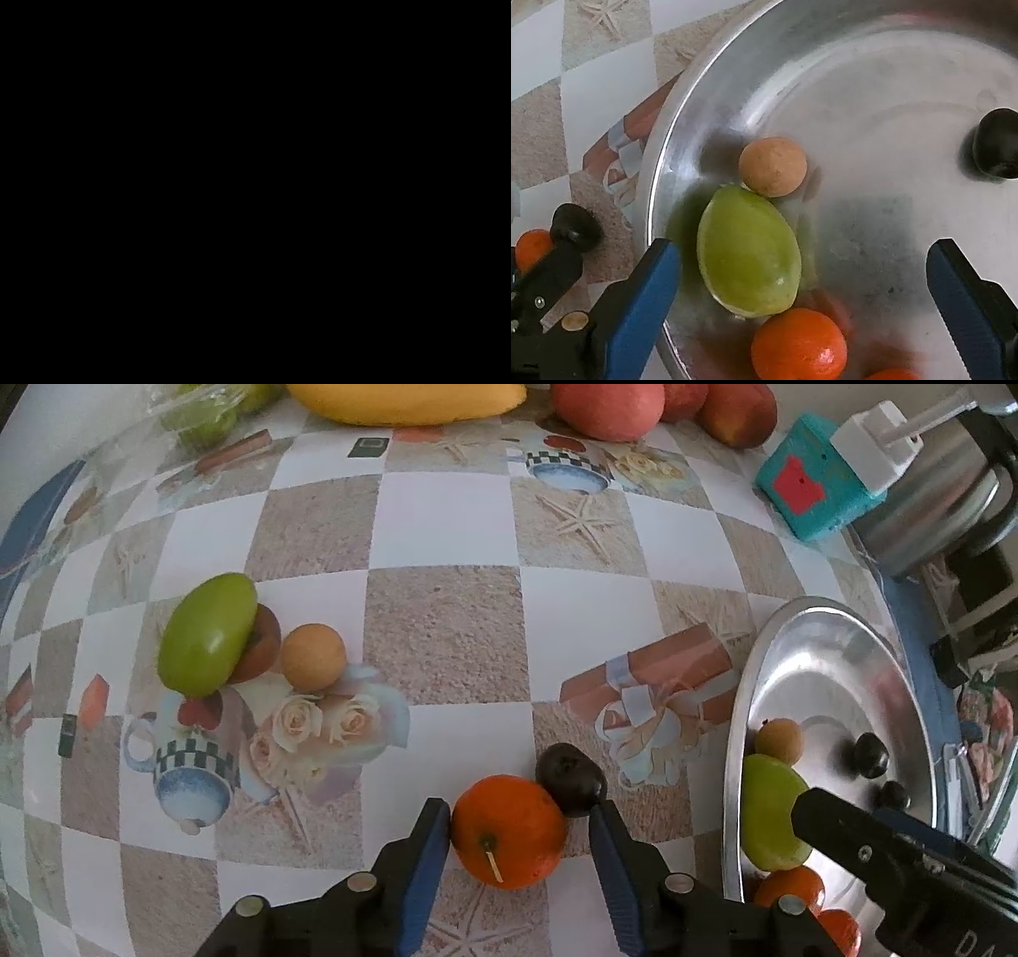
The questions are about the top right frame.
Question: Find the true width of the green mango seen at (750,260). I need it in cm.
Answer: 3.7 centimetres

